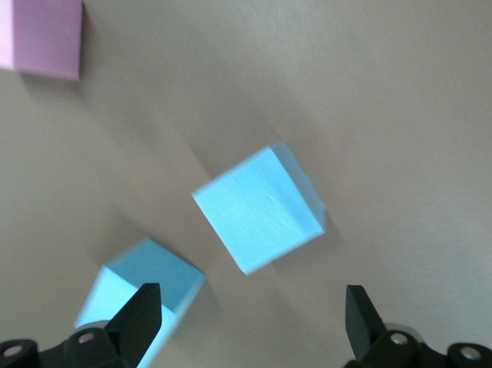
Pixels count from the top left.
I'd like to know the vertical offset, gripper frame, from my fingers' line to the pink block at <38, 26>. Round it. Up 16 cm
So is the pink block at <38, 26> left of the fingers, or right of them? Left
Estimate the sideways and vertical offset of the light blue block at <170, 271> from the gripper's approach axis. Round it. Left 7 cm, then down 2 cm
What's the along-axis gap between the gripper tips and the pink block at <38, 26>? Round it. 8 cm
